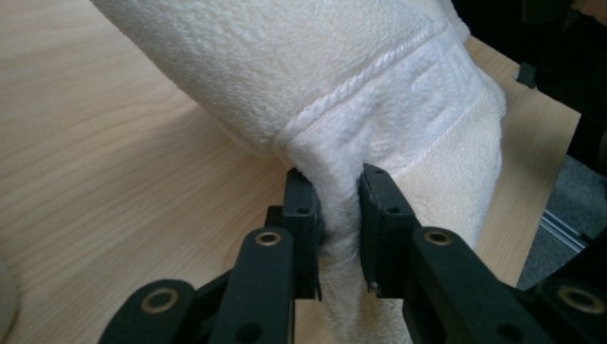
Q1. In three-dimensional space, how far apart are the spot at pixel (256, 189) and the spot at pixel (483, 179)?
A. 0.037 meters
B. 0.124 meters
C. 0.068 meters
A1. B.

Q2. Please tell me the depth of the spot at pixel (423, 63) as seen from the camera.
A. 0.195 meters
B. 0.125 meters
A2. B.

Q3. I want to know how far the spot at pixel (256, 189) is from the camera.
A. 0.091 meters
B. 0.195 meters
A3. B.

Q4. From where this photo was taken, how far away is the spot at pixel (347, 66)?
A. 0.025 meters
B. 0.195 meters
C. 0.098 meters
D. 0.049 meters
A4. C.

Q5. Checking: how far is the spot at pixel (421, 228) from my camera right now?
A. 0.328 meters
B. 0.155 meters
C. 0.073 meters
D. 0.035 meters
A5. C.

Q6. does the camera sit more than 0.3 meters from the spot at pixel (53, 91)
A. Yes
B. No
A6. B.

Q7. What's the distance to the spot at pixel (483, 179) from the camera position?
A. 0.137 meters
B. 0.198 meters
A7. A.

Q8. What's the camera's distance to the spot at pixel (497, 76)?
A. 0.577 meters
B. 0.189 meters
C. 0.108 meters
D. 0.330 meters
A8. D.

